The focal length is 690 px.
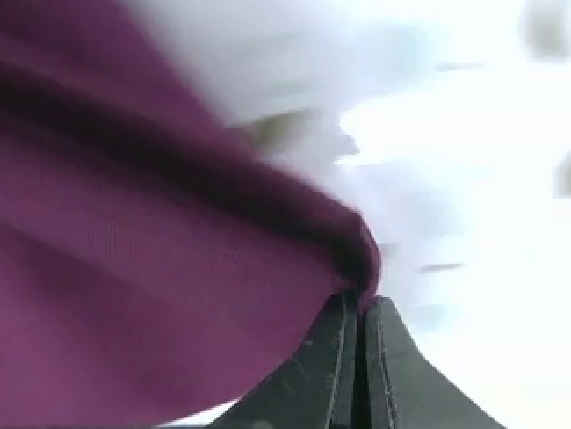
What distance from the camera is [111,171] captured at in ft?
0.57

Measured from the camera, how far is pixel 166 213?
17.4cm

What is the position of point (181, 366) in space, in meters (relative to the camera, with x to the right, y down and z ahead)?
(-0.030, 0.044, 0.205)

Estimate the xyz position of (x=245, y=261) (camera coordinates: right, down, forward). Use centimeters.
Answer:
(-1.0, 1.2, 17.6)

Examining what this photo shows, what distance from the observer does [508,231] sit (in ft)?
0.66

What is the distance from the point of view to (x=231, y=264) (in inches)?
6.99

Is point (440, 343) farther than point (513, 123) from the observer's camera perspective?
Yes

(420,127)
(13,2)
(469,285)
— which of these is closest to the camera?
(13,2)

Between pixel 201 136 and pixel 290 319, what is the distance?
5.3cm

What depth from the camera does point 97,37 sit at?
0.552 feet

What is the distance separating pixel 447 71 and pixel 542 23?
28 millimetres

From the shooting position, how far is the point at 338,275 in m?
0.18

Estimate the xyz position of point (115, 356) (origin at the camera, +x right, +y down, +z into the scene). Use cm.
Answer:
(-4.8, 4.0, 20.3)

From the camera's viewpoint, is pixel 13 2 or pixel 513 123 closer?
pixel 13 2

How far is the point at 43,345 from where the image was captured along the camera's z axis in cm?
20.0

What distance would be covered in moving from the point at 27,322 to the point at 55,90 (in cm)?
6.7

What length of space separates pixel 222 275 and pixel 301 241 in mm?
22

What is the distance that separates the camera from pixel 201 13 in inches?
6.65

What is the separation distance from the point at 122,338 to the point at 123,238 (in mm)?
37

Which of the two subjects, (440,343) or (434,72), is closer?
(434,72)

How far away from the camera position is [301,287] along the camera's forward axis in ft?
0.58

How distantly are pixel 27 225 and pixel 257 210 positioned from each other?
0.184ft

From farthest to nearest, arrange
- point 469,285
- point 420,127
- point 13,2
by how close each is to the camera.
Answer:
point 469,285
point 420,127
point 13,2
